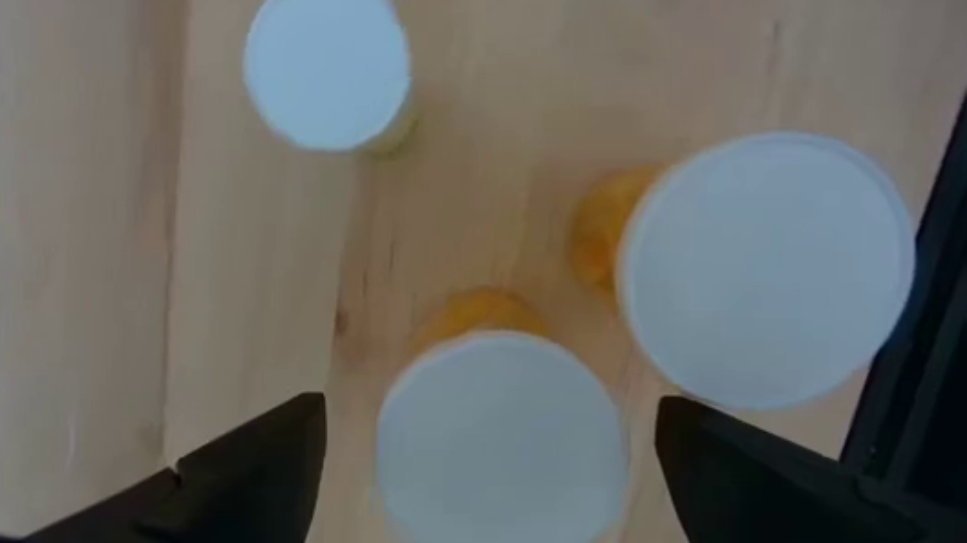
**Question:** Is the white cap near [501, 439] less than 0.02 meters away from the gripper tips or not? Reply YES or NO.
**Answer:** YES

